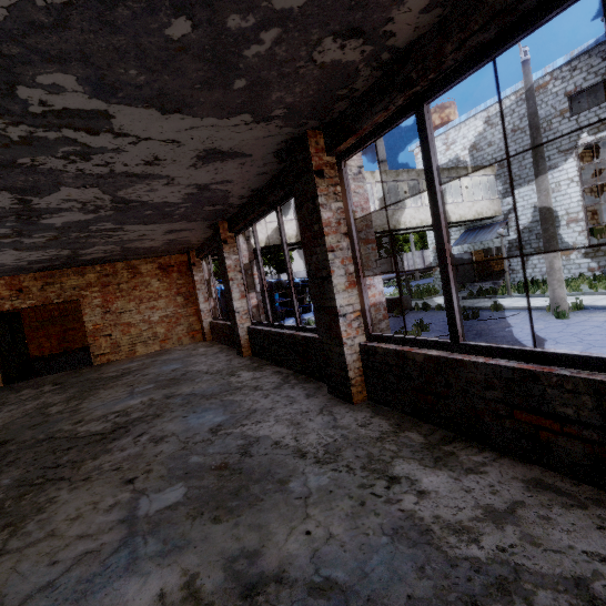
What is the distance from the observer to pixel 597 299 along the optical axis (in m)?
14.2

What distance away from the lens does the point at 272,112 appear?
11.2 feet

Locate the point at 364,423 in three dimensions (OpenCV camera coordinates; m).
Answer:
(0.62, 1.23, 3.68)

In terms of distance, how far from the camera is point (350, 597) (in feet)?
5.76

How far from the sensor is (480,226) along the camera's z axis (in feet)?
79.1

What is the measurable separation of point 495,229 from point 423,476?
23.5m

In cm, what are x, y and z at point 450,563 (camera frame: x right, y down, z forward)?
(75, 134, 187)

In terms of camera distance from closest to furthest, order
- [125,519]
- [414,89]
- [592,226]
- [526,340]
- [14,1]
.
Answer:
1. [14,1]
2. [125,519]
3. [414,89]
4. [526,340]
5. [592,226]

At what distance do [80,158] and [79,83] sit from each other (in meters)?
1.35

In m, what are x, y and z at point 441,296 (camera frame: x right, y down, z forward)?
(8.97, -0.41, 23.64)

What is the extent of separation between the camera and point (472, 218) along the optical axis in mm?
21558

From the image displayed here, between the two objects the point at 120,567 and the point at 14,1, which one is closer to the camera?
the point at 14,1

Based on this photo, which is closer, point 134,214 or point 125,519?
point 125,519

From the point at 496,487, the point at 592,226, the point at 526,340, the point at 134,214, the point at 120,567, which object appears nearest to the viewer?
the point at 120,567

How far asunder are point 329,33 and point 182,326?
11.3 meters

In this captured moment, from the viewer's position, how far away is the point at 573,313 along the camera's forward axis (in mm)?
12433

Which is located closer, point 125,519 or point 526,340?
point 125,519

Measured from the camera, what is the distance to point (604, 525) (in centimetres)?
197

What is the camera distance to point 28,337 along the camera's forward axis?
17678 mm

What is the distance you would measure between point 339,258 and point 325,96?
165 cm

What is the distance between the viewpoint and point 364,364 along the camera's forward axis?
13.8ft

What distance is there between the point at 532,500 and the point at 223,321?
30.9 feet

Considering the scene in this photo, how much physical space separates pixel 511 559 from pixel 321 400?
2.85 metres
